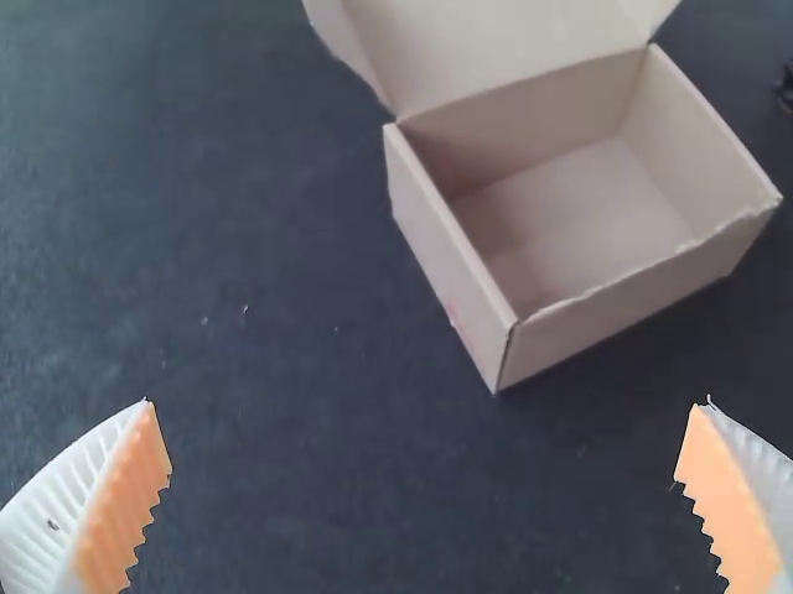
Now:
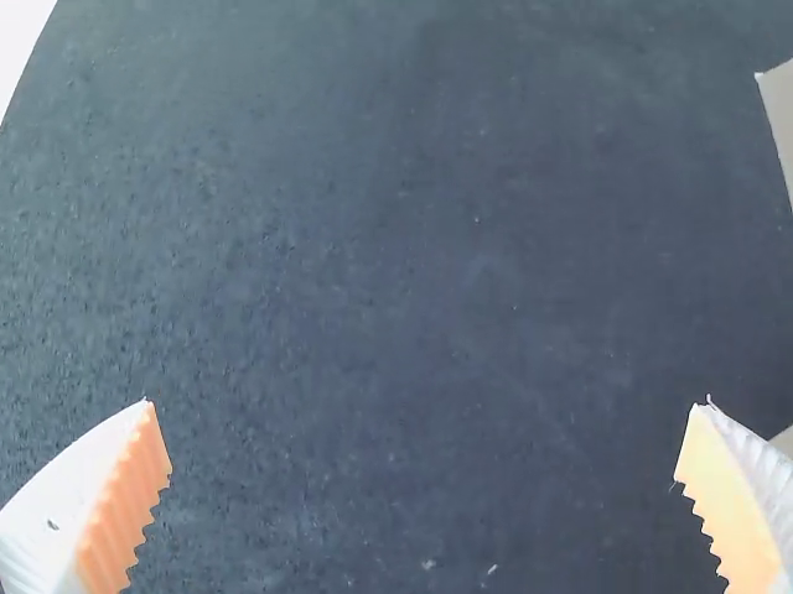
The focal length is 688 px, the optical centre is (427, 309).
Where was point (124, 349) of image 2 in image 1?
[6, 279]
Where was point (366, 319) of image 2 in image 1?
[139, 201]
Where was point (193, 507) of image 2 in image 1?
[62, 349]
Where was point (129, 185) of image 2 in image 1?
out of view
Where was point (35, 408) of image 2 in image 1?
out of view
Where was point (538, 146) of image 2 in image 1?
[228, 69]
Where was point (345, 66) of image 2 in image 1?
[104, 71]
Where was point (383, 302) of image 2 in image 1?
[147, 188]
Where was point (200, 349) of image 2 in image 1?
[49, 258]
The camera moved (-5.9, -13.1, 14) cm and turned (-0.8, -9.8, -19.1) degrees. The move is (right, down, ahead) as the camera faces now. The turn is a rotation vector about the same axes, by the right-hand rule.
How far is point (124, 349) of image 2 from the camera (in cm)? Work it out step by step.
In image 1: (6, 279)
Lens distortion: too large to triangulate
Estimated depth ≈ 29.9 cm
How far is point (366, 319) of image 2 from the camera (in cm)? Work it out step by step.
In image 1: (139, 201)
Lens distortion: too large to triangulate
Estimated depth ≈ 30.4 cm
